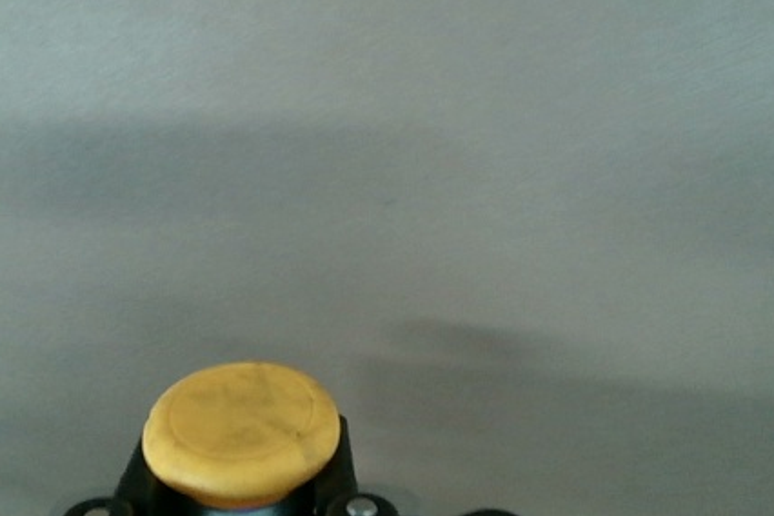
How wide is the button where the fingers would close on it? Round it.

Roughly 0.04 m

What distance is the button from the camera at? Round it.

Roughly 0.14 m

